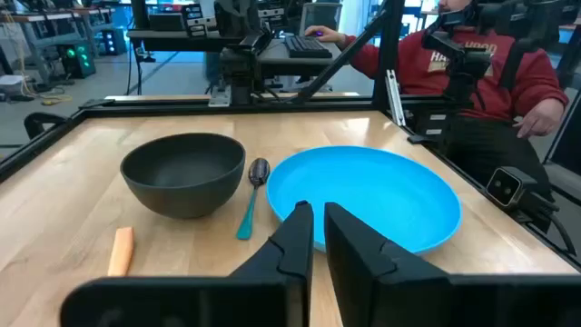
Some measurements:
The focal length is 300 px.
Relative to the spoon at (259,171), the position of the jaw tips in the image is lower.
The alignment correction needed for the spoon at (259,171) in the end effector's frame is 0.064 metres to the left and 0.109 metres down.
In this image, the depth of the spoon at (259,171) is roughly 0.460 metres.
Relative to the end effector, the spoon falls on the left.
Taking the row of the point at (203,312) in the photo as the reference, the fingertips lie above it.
